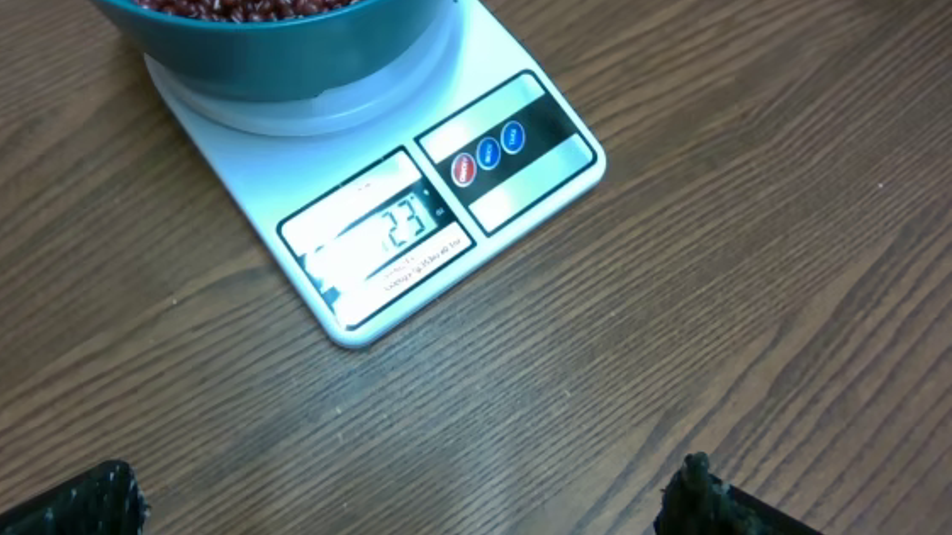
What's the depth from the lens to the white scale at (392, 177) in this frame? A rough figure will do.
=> 10 inches
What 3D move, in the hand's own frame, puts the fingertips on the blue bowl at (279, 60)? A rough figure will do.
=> left by 2 inches, then up by 2 inches, then forward by 5 inches
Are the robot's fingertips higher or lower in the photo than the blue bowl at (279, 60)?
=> lower
